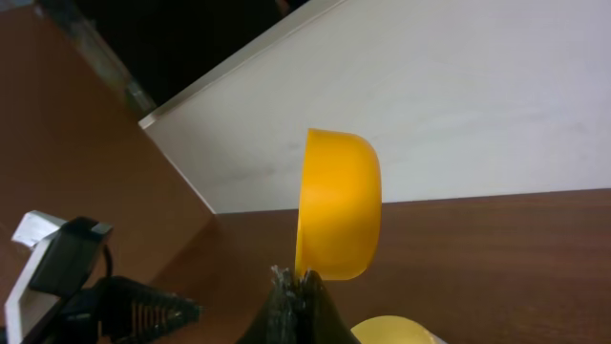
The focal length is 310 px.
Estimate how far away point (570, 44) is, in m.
0.337
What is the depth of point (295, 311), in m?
0.071
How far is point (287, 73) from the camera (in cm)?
55.8
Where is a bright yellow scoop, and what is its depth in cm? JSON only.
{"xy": [340, 200], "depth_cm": 10.6}
